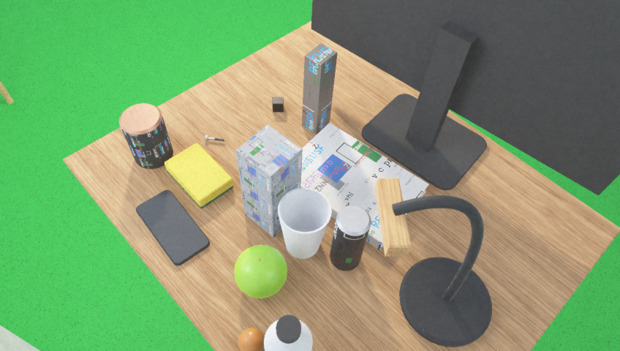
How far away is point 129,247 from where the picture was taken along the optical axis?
5.973 feet

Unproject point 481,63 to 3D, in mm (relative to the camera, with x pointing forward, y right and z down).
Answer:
(759, 278, -181)

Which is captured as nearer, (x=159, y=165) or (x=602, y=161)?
(x=602, y=161)

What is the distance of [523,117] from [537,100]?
43 millimetres

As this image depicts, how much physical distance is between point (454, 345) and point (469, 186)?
31.9 centimetres

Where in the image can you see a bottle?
[288,336]

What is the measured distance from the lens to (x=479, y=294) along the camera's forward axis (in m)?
0.760

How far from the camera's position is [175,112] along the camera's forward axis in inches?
38.77

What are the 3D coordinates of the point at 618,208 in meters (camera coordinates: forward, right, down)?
(2.023, 1.333, 0.144)

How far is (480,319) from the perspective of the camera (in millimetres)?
735

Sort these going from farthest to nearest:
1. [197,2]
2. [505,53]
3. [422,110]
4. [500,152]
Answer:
[197,2], [500,152], [422,110], [505,53]

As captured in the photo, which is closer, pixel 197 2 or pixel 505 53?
pixel 505 53

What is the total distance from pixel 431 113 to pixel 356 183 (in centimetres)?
18.8

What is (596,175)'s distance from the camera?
74.3 centimetres

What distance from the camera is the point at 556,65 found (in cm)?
67.7

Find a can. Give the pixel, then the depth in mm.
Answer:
(146, 135), 817 mm

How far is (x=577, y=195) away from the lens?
205.4 centimetres

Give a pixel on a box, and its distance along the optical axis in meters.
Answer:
(318, 87), 0.859 meters

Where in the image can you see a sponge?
(199, 175)

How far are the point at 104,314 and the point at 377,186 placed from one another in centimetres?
146.3

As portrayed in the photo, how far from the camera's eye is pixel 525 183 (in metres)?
0.916
